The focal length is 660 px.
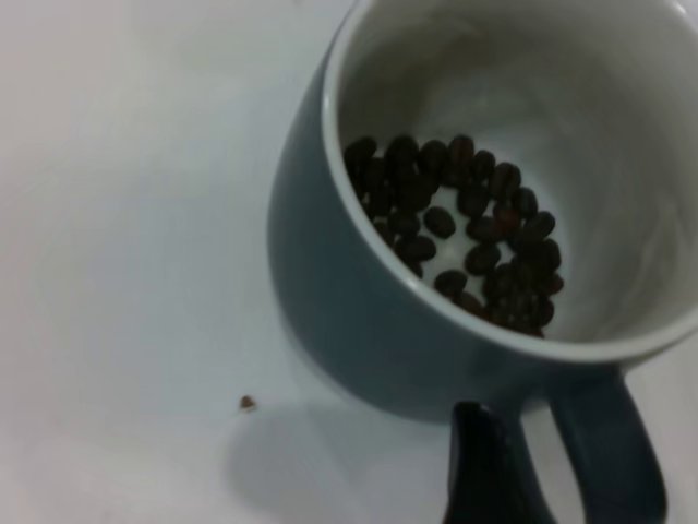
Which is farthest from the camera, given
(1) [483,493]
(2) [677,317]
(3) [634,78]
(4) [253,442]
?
(4) [253,442]

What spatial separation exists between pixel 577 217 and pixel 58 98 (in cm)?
15.4

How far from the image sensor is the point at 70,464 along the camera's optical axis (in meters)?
0.169

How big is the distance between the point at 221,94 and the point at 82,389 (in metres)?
0.093

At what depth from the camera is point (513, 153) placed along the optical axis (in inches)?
7.89

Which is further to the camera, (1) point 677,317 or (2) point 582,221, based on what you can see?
(2) point 582,221

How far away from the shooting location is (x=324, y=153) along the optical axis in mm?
106

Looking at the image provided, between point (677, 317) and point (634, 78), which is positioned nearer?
point (677, 317)

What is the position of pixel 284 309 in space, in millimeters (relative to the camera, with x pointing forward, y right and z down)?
(186, -17, 12)

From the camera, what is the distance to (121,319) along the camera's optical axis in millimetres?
180

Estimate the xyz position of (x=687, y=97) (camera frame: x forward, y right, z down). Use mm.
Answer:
(143, 73, -36)

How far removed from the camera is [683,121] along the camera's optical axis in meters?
0.145

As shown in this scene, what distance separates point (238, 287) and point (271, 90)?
0.205ft

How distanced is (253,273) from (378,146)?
0.055 m

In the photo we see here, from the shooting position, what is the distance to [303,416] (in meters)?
0.180

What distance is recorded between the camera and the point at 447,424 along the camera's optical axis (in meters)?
0.184

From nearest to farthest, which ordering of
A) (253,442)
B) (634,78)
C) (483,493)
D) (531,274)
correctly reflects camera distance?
(483,493)
(634,78)
(253,442)
(531,274)

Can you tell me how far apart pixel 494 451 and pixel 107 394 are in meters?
0.111

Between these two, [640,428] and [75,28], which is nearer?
[640,428]

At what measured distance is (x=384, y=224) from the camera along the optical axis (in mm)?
200

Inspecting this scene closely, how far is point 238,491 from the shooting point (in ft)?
0.569

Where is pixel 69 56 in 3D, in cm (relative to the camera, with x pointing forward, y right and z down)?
(19.8, -8.1, -6.3)

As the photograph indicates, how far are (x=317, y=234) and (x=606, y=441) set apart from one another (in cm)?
6.6
